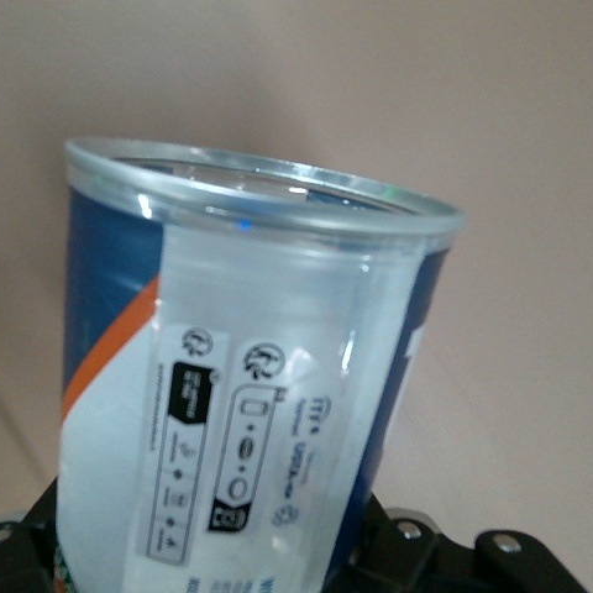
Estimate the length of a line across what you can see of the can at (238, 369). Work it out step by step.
Actual size ≈ 7.8 cm
Opposite edges: (65, 364), (407, 374)
Size in the image = √((407 - 65)² + (374 - 364)²) = 342 px
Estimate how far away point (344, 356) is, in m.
0.09
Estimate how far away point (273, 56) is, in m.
0.21
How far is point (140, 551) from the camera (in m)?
0.10
